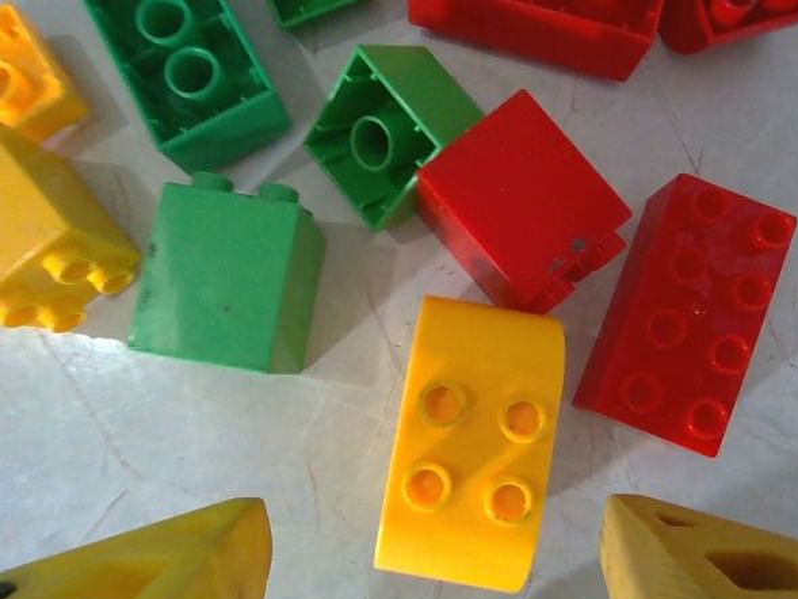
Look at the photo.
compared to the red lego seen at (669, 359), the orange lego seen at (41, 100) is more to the left in this shot.
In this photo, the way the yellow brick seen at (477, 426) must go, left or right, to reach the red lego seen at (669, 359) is right.
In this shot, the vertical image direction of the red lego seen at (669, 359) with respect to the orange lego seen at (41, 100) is down.
